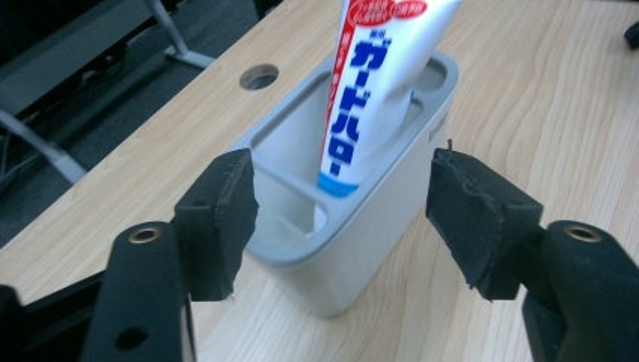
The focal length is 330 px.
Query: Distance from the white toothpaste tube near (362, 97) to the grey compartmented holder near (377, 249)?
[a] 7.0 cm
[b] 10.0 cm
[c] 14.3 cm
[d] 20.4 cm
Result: b
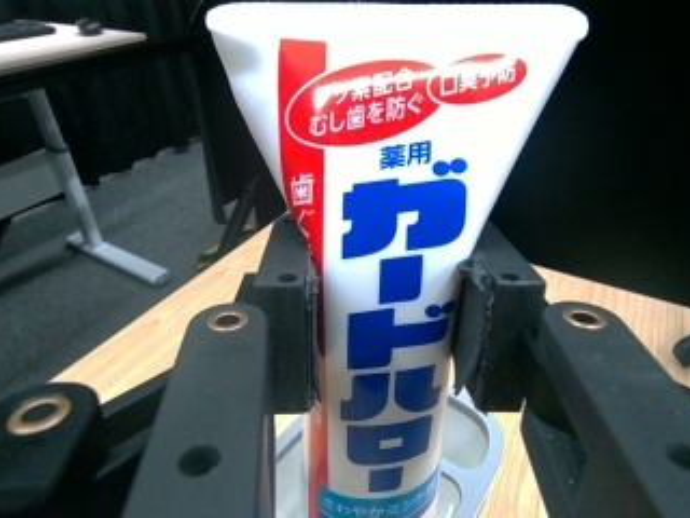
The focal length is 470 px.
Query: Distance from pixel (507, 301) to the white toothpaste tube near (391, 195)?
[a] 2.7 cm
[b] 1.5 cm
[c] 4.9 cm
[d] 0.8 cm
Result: a
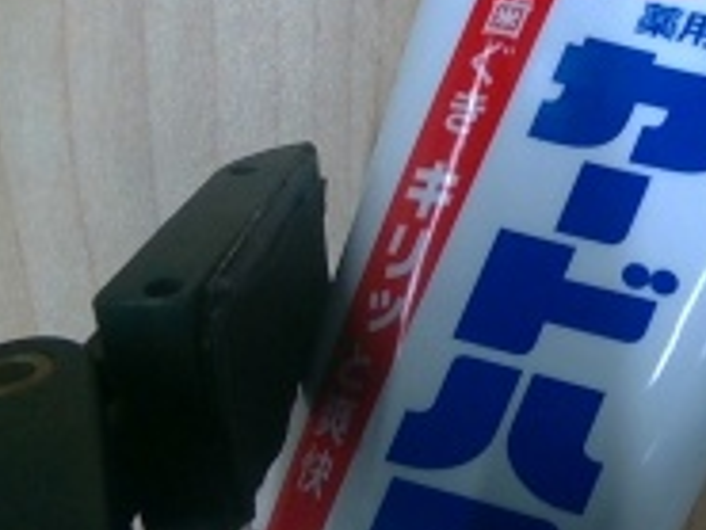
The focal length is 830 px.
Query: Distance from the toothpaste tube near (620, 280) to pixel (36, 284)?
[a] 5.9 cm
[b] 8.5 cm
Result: b
